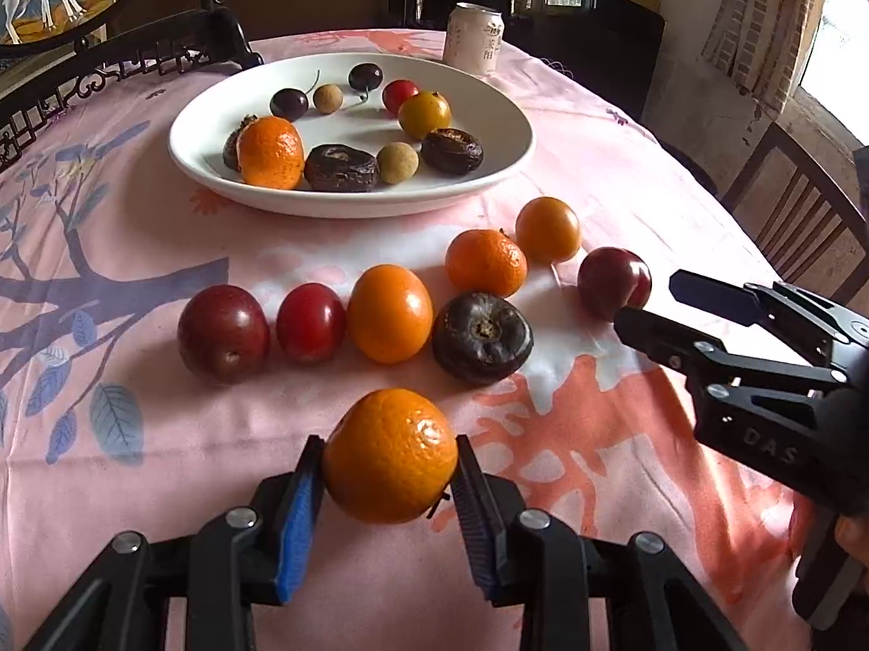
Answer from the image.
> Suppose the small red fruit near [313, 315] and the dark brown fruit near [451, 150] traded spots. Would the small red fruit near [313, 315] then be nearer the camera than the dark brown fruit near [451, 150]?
no
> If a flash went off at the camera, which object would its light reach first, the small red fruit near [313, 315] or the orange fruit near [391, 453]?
the orange fruit
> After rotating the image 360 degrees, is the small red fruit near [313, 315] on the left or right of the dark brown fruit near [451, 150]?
left
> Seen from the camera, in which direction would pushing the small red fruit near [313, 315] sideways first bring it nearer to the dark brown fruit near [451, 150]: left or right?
right
